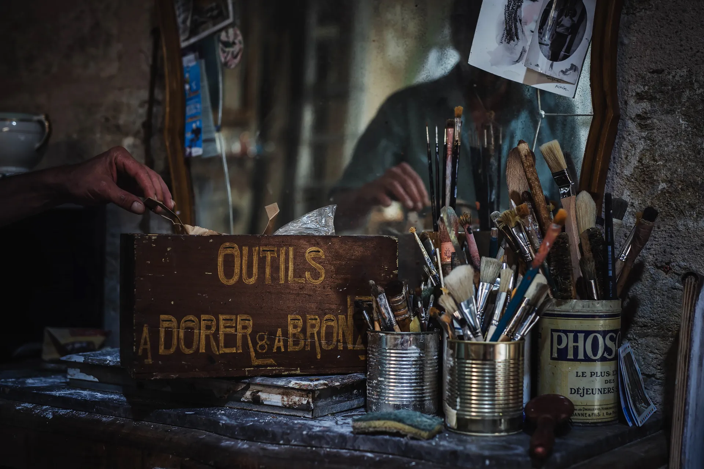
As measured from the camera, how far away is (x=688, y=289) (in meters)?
0.86

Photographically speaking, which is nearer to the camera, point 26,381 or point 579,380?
point 579,380

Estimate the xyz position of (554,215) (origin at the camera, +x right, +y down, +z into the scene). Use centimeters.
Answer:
(33, -3, 102)

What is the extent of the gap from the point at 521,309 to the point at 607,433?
206 mm

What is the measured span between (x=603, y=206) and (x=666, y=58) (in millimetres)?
254

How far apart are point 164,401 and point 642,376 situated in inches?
30.0

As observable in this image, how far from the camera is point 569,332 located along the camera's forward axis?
87 centimetres

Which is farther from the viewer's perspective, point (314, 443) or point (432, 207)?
point (432, 207)

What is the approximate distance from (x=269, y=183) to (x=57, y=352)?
23.4 inches

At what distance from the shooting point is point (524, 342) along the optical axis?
85cm

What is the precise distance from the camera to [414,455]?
76cm

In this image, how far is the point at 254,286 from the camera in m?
0.94

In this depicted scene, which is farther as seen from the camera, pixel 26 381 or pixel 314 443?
pixel 26 381

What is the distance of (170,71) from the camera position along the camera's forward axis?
150 cm

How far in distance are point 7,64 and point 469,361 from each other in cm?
162

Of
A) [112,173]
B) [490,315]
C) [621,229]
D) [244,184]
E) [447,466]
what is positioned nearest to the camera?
[447,466]

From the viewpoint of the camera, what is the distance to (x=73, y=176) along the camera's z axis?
4.04 ft

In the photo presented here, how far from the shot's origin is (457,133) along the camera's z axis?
3.42 feet

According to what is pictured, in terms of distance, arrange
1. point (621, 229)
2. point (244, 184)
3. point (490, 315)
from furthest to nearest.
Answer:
point (244, 184)
point (621, 229)
point (490, 315)

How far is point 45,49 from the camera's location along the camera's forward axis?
172 cm

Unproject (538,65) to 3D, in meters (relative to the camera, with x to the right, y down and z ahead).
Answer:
(0.33, -0.30, 1.09)

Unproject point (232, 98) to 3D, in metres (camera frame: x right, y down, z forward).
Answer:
(-0.27, -0.31, 1.44)

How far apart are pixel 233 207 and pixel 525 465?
932 millimetres
